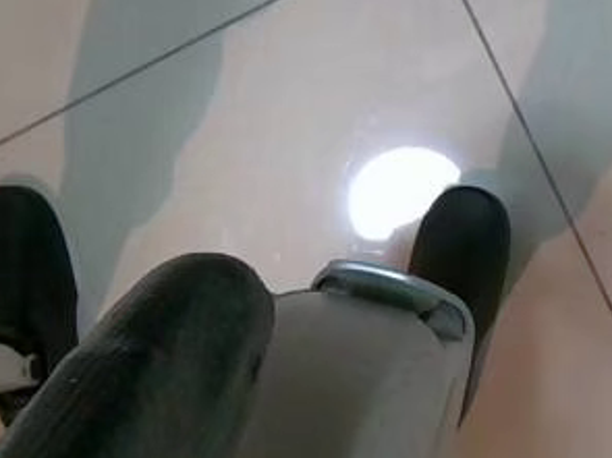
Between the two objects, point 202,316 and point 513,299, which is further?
point 513,299

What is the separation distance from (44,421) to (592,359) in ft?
1.854

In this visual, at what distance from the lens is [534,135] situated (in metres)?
0.581

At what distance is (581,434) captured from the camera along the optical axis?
583mm

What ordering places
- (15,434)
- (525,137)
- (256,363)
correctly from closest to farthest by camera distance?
(15,434), (256,363), (525,137)

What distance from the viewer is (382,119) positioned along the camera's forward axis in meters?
0.607

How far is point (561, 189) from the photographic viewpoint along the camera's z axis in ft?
1.896

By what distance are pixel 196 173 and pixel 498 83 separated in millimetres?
235

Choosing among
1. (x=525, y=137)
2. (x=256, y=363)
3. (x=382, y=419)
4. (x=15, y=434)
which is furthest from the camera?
(x=525, y=137)

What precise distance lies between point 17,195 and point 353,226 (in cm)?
25.9

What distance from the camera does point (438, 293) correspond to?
0.969 feet

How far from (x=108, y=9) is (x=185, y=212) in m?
0.160

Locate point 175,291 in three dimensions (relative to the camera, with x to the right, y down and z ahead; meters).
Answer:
(-0.013, 0.007, 0.089)

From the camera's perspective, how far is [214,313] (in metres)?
0.089

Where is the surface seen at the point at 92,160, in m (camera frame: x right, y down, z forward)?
(-0.159, -0.051, 0.656)

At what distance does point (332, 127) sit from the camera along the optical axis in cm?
61.6

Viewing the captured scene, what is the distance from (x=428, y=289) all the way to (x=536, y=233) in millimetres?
318

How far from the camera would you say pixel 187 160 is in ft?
2.102

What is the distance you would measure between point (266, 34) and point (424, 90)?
123 mm

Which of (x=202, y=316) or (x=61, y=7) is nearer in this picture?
(x=202, y=316)

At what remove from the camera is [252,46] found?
62.4 centimetres

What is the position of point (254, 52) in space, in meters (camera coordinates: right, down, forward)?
(-0.037, -0.129, 0.624)

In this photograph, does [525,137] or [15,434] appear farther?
[525,137]
